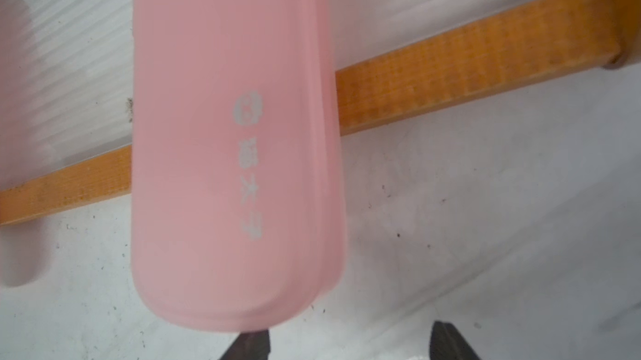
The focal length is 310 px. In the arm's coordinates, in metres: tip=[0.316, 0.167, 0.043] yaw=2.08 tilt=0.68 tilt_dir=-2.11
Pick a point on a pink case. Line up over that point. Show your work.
Pink case: at (229, 103)
Where the gripper would land: (380, 310)
Error right in the picture ≈ -0.037 m
Error up in the picture ≈ 0.069 m
Picture right, in the arm's axes = (cos(yaw), sin(yaw)) = (cos(2.08), sin(2.08)) = (-0.487, 0.873)
Picture up, in the arm's axes = (-sin(yaw), cos(yaw)) = (-0.873, -0.487)
Move = error right · picture right + error up · picture up = -0.037 · (-0.487, 0.873) + 0.069 · (-0.873, -0.487) = (-0.042, -0.066) m
Goal = tip + move = (0.316, 0.167) + (-0.042, -0.066) = (0.274, 0.101) m
Distance to move = √((-0.042)² + (-0.066)²) = 0.078 m
Lined up before the move (within 0.02 m)? 0.078 ≥ 0.02, so no
